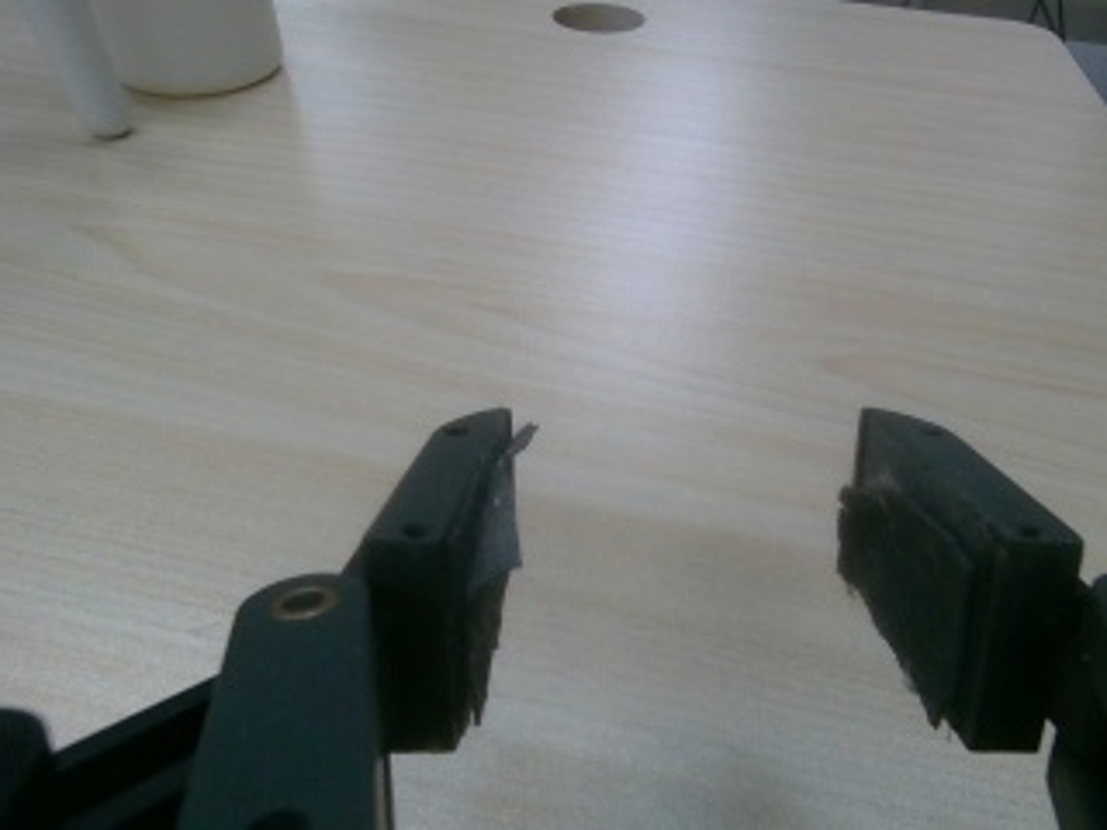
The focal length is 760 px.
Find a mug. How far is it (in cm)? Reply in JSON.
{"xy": [160, 46], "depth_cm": 28.8}
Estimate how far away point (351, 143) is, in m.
0.28
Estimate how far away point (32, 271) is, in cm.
22.1
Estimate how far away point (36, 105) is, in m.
0.30
